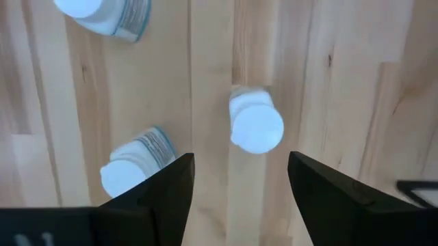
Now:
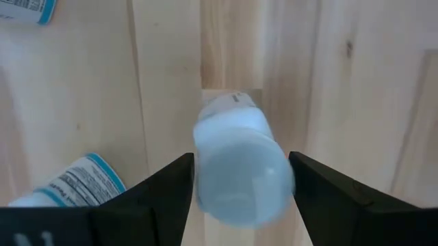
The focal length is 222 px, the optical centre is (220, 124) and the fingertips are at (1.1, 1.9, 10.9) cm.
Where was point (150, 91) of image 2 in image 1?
[197, 85]
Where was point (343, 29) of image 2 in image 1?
[326, 46]
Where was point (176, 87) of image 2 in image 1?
[214, 82]
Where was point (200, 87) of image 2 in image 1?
[230, 82]
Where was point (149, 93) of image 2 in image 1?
[196, 86]
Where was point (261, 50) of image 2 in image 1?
[271, 60]
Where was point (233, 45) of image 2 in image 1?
[253, 55]
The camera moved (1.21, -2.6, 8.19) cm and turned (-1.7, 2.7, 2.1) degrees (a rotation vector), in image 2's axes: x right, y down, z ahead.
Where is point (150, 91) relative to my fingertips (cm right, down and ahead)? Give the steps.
In image 1: (197, 85)
Lens distortion: small
Corrected for the turn = (197, 85) rotated by (1.7, -2.7, -2.1) degrees = (185, 79)
Shift in x = 185 - 150 = 35 px
Pixels from centre = 185 - 220 = -35 px
Depth = (focal length · move right - pixels from centre · move ahead) / shift = (222 · 1.21 - (-35) · 8.19) / 35 = (268.62 - (-286.65)) / 35 = 555.27 / 35 = 15.9 cm
Right of the camera = (x - centre x) · depth / focal length = (150 - 220) · 15.9 / 222 = -5.0 cm
Down from the camera = (y - centre y) · depth / focal length = (91 - 124) · 15.9 / 222 = -2.4 cm
From the fingertips = (right, down, depth) - fingertips = (-5.0, -2.4, 15.9) - (1.1, 1.9, 10.9) = (-6.1, -4.3, 5.0) cm
Between the fingers? no
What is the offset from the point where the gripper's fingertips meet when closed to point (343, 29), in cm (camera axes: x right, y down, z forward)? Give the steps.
In image 1: (326, 46)
Lens distortion: small
Corrected for the turn = (326, 46) rotated by (1.7, -2.7, -2.1) degrees = (312, 37)
Shift in x = 312 - 343 = -31 px
Pixels from centre = 312 - 220 = 92 px
Depth = (focal length · move right - pixels from centre · move ahead) / shift = (222 · 1.21 - 92 · 8.19) / (-31) = (268.62 - 753.48) / (-31) = -484.86 / (-31) = 15.6 cm
Right of the camera ≈ 8.8 cm
Down from the camera ≈ -6.8 cm
From the fingertips = (right, down, depth) - fingertips = (8.8, -6.8, 15.6) - (1.1, 1.9, 10.9) = (7.7, -8.7, 4.7) cm
Between the fingers? no
